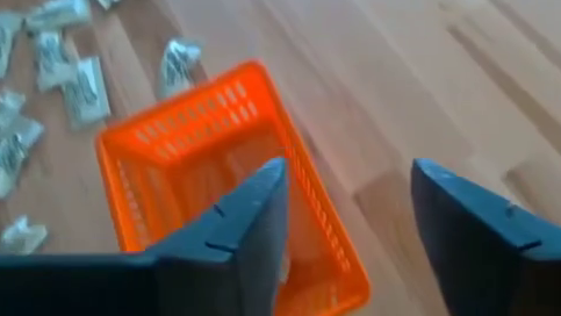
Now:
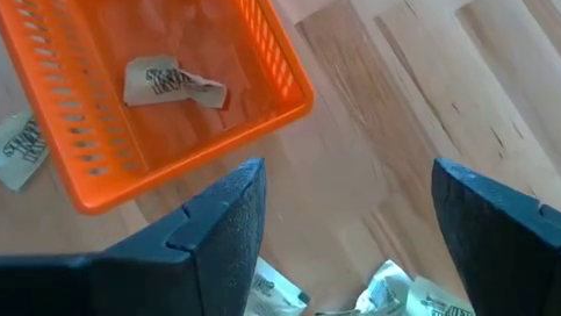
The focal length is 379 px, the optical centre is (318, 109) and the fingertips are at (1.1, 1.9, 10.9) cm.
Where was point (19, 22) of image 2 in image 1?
[125, 203]
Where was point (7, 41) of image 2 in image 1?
[114, 217]
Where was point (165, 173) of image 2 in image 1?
out of view
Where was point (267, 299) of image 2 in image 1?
out of view
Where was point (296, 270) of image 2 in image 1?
out of view
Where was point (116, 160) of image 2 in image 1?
out of view
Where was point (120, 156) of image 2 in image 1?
out of view
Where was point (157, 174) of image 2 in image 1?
out of view
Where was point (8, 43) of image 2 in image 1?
[115, 218]
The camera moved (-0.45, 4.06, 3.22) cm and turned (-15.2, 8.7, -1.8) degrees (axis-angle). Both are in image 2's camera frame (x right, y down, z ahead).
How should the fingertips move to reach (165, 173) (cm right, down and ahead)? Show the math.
Match in image 1: out of view, so can't triangulate
Depth by eye ≈ 16.2 cm
Right of the camera = (x − centre x) × depth / focal length = (165 − 318) × 16.2 / 379 = -6.5 cm
Down from the camera = (y − centre y) × depth / focal length = (173 − 109) × 16.2 / 379 = 2.7 cm
Offset = (right, down, depth) − fingertips = (-6.5, 2.7, 16.2) − (1.1, 1.9, 10.9) = (-7.6, 0.8, 5.3) cm
Between the fingers? no
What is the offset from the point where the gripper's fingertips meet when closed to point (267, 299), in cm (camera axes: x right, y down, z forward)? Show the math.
Match in image 1: out of view, so can't triangulate
Depth by eye ≈ 21.0 cm
Right of the camera = (x − centre x) × depth / focal length = (267 − 318) × 21.0 / 379 = -2.8 cm
Down from the camera = (y − centre y) × depth / focal length = (299 − 109) × 21.0 / 379 = 10.5 cm
Offset = (right, down, depth) − fingertips = (-2.8, 10.5, 21.0) − (1.1, 1.9, 10.9) = (-3.9, 8.6, 10.1) cm
Between the fingers? no
